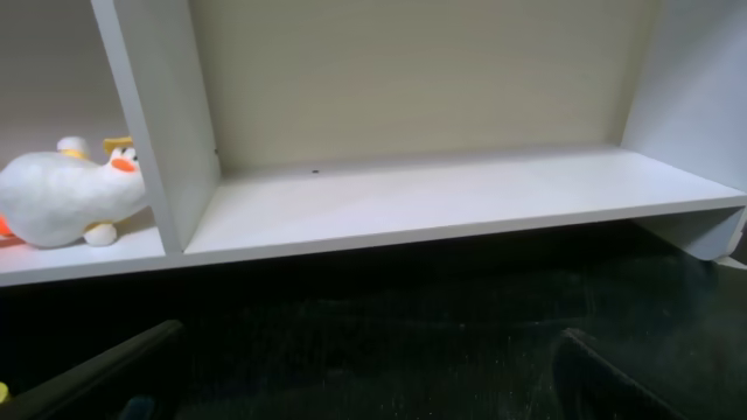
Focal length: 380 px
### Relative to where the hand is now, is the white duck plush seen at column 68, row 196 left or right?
Left.

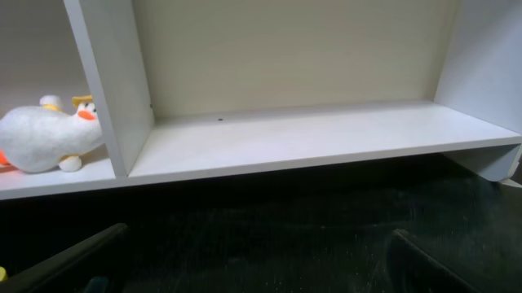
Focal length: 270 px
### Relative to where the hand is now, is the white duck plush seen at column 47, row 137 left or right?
Left.

